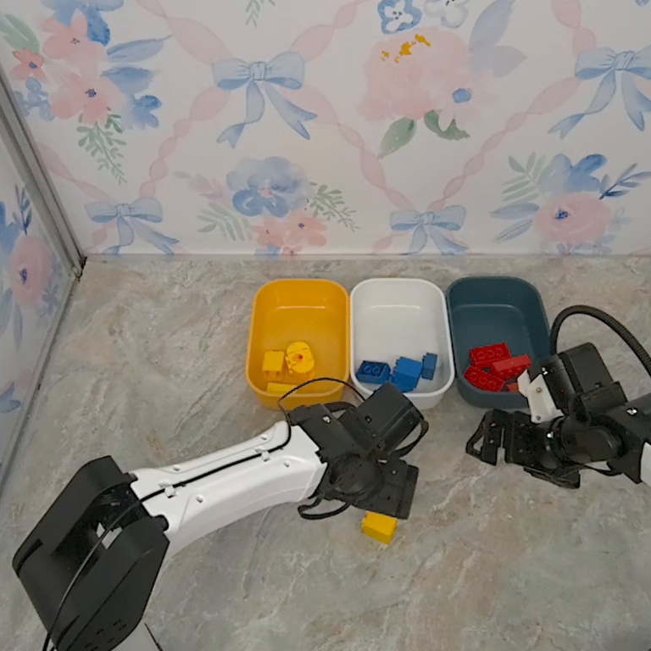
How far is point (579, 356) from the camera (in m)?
0.67
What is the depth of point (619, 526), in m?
0.90
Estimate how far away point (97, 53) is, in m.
0.95
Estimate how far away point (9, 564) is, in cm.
86.8
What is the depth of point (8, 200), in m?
1.04
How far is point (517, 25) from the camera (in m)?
0.92
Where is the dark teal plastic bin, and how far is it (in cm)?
(509, 312), 113.4 cm
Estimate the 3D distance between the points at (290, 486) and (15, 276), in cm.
74.5
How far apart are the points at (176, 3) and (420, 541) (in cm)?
83.6
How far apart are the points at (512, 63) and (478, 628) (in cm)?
81.0
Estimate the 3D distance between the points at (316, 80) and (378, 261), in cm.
37.5
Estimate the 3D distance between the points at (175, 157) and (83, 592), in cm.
81.2
